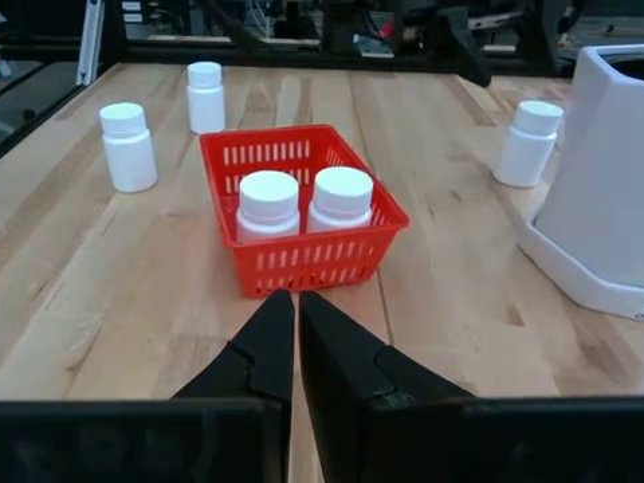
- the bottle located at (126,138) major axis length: 3.0 inches
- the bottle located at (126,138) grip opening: 1.5 inches
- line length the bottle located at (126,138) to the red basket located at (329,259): 8.0 inches
